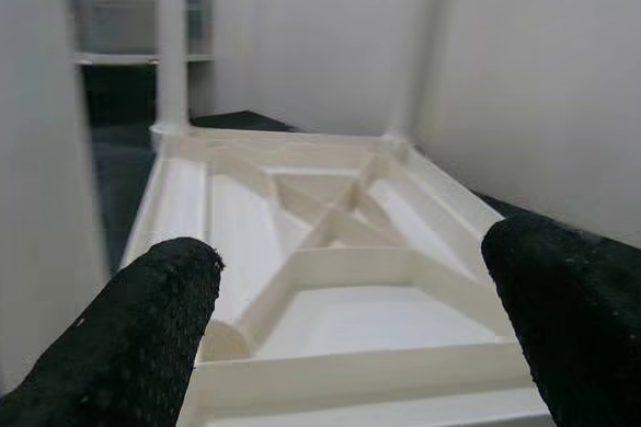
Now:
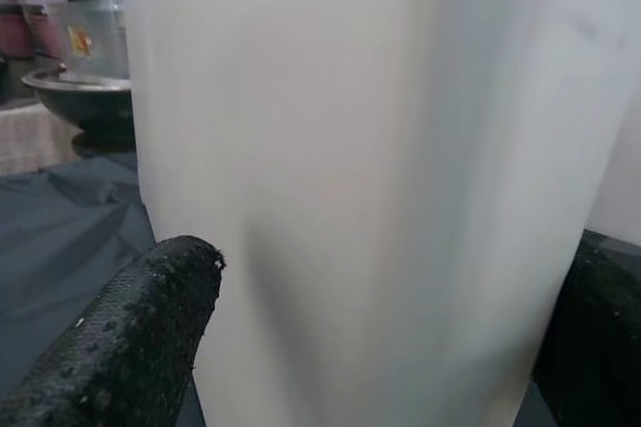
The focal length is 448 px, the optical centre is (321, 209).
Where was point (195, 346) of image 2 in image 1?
on the gripper
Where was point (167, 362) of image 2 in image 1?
on the gripper
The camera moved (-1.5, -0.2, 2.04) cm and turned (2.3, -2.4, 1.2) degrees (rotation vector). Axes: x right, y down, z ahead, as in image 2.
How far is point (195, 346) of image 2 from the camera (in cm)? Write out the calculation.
Same point in image 1: it moves with the camera, so can't triangulate
Depth ≈ 8.6 cm
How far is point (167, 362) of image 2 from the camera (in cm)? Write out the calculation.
Same point in image 1: it moves with the camera, so can't triangulate
Depth ≈ 7.1 cm
